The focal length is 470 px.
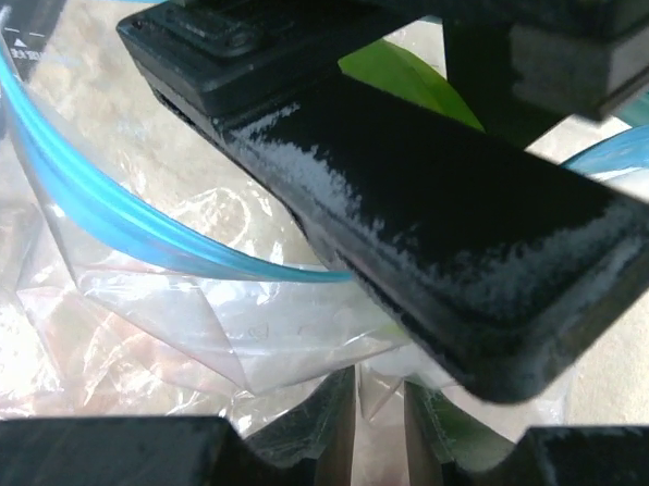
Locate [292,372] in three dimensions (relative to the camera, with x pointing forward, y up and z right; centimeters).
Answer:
(18.4, -5.0, -1.2)

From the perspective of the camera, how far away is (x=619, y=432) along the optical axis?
3.1 centimetres

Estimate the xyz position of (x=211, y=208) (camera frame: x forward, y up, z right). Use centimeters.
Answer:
(18.6, 1.3, -4.2)

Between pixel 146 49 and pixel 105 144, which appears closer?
pixel 146 49

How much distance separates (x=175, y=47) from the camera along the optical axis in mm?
72

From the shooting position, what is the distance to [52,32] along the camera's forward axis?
186 millimetres

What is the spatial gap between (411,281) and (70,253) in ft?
0.584

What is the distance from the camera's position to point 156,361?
18.5cm

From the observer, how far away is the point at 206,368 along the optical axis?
18.4 centimetres

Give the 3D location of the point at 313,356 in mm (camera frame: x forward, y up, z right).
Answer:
(184, -44, -4)

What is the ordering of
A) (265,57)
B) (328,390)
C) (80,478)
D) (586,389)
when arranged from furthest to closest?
(586,389)
(328,390)
(265,57)
(80,478)

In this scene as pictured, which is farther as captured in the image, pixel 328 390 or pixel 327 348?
pixel 327 348

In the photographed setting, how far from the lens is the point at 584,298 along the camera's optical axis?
0.034m

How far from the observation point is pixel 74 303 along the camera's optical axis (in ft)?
0.618

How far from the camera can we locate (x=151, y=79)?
80mm

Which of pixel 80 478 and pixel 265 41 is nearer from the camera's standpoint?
pixel 80 478

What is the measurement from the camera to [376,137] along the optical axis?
0.179ft

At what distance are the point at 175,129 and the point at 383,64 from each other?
9.9 centimetres

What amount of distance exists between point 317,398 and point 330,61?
0.067m

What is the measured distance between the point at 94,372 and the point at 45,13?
5.26 inches

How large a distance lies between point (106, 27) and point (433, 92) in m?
0.133

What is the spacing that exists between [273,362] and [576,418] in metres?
0.121

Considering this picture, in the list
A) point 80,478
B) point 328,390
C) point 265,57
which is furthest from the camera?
point 328,390
